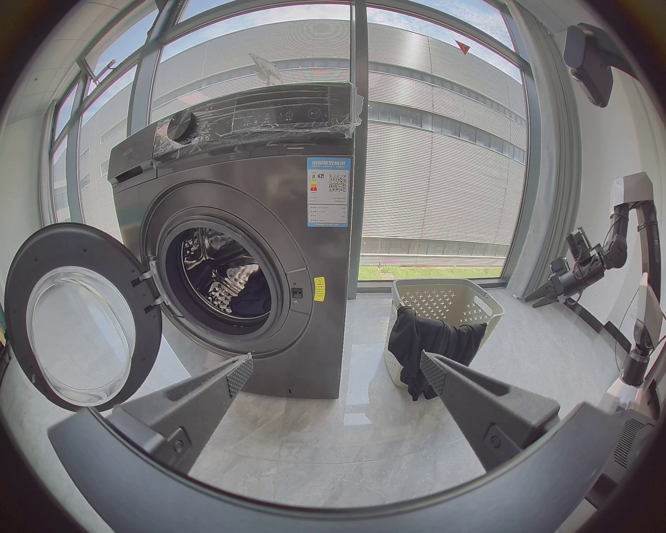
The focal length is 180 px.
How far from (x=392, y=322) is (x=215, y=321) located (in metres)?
0.57

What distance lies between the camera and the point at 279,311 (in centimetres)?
37.1

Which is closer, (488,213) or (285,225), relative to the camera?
(285,225)

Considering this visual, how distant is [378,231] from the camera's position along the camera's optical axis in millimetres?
1114

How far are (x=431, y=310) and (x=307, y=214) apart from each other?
683 mm

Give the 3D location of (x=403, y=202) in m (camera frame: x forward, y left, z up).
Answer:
(1.040, -0.440, 0.401)

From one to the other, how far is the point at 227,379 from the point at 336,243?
257mm

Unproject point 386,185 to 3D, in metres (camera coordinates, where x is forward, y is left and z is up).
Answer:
(0.992, -0.321, 0.482)

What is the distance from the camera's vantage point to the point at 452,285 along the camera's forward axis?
0.66m

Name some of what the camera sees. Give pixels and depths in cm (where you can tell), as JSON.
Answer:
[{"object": "basket", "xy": [443, 302], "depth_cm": 68.8}, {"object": "drum", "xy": [233, 277]}]

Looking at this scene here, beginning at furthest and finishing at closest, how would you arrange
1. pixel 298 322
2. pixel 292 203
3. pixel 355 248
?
pixel 355 248
pixel 298 322
pixel 292 203

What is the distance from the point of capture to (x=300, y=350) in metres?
0.42

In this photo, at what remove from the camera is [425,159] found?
0.92 m

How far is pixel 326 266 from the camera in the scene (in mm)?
322

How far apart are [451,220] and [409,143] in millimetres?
593

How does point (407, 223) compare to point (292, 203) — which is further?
point (407, 223)

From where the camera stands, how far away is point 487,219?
43.13 inches

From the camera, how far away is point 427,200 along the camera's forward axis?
40.86 inches
